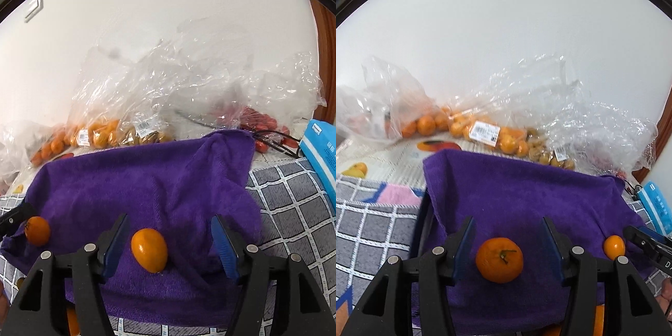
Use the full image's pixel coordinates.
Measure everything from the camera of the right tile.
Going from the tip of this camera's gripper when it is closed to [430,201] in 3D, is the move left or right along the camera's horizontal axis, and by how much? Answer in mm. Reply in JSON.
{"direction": "left", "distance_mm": 78}

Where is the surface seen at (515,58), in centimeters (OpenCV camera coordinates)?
(2.4, -25.2, 29.9)

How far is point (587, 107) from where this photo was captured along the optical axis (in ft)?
0.921

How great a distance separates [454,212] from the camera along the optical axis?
171 millimetres

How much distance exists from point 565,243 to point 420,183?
191 millimetres

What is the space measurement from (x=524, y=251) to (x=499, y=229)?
3.9 cm

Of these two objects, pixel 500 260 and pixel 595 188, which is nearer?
pixel 500 260

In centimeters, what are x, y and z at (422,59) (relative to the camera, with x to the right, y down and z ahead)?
(-19.1, -26.0, 27.2)

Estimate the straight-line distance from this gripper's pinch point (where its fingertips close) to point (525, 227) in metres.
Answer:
0.065

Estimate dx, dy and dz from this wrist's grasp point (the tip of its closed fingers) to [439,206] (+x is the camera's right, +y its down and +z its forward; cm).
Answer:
(-6.7, -0.7, 1.7)

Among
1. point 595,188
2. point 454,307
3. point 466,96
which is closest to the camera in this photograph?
point 454,307

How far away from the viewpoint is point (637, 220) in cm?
19.5

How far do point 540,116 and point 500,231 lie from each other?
248 mm

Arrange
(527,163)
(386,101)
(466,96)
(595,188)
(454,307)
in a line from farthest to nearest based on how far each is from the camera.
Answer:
(466,96) → (595,188) → (527,163) → (386,101) → (454,307)

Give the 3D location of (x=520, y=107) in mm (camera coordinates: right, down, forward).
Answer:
(33, -123, 305)

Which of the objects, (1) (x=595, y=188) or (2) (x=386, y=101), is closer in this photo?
(2) (x=386, y=101)

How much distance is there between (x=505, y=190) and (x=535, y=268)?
0.115 m

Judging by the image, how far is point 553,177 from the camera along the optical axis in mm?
251

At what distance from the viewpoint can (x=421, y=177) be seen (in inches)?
8.02

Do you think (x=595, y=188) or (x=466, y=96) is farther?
(x=466, y=96)

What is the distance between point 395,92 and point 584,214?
32.6 centimetres

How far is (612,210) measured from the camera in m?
0.236

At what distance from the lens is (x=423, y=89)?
23.4cm

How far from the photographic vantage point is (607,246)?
6.56 inches

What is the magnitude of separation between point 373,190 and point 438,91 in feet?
0.881

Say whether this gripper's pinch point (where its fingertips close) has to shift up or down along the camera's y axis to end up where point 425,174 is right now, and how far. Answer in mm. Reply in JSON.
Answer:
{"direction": "up", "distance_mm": 39}

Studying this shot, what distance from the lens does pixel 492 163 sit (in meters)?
0.224
